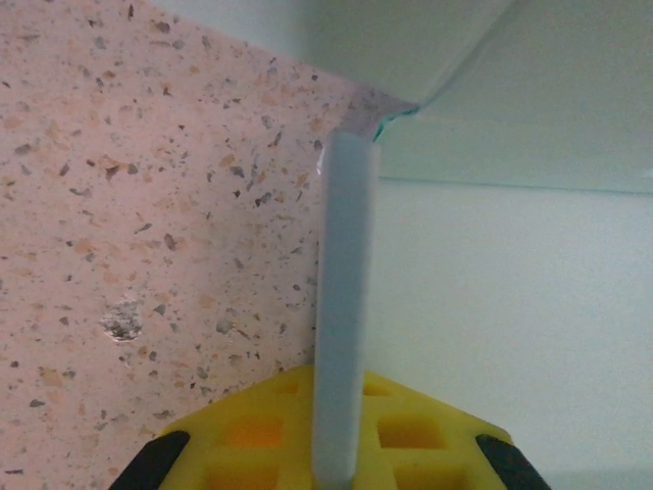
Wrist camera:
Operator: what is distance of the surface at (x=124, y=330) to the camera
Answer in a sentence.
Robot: Relative to the camera, the surface at (x=124, y=330) sits at a depth of 86 mm.
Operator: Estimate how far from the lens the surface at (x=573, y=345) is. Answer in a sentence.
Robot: The distance from the camera to the surface at (x=573, y=345) is 103 mm.
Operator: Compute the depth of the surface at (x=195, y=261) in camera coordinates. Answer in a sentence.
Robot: As far as I can tell, the surface at (x=195, y=261) is 88 mm from the camera.
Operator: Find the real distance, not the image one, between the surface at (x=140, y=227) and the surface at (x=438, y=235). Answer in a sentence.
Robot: Measured in 3D, the distance from the surface at (x=140, y=227) to the surface at (x=438, y=235) is 68 mm.
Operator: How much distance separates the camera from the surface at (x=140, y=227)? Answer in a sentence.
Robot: The distance from the camera to the surface at (x=140, y=227) is 85 mm.
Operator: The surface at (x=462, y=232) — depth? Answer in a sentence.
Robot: From the viewpoint of this photo, the surface at (x=462, y=232) is 96 mm away.
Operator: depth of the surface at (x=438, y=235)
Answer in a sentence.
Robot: The distance between the lens and the surface at (x=438, y=235) is 95 mm.
